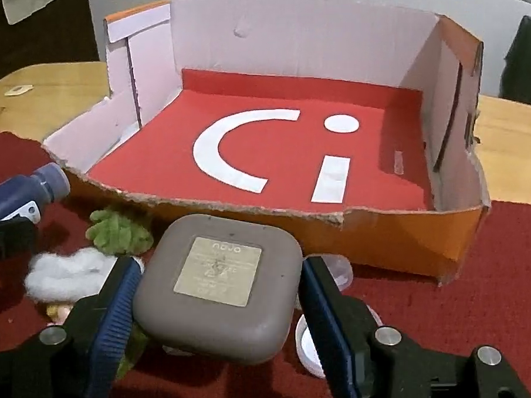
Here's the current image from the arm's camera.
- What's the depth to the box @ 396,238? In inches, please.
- 6.0 inches.
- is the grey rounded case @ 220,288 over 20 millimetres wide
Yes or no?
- Yes.
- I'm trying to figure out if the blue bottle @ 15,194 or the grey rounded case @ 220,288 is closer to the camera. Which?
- The grey rounded case.
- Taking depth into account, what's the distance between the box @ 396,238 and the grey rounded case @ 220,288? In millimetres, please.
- 98 millimetres.
